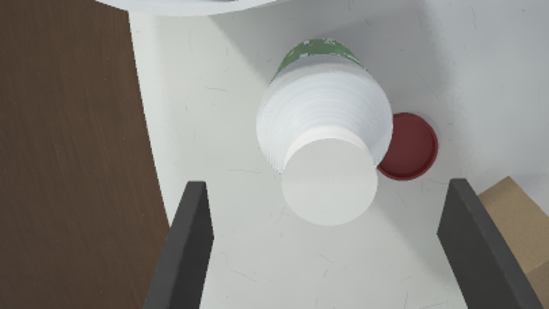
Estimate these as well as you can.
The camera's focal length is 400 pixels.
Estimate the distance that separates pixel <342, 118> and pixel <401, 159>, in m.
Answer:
0.200
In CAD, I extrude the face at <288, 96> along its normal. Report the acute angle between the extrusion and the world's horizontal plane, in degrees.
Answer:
25
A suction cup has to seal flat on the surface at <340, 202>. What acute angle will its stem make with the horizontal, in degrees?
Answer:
90
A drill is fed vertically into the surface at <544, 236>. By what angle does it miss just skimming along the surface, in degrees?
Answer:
0
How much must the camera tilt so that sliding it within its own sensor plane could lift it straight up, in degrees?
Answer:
69
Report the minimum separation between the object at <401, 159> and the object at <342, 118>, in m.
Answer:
0.030
